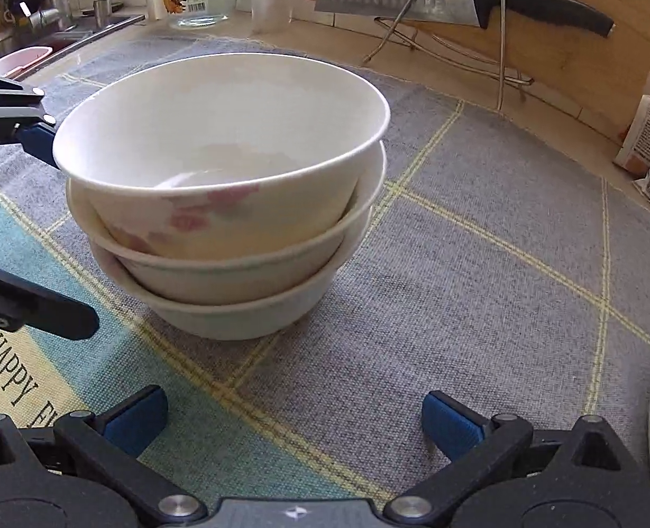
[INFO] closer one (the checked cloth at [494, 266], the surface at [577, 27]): The checked cloth at [494, 266].
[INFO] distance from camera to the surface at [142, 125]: 13.7 centimeters.
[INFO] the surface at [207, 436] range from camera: 13.5 centimeters.
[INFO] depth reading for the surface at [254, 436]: 13.7 centimeters.
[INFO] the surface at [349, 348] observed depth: 16.4 centimeters.
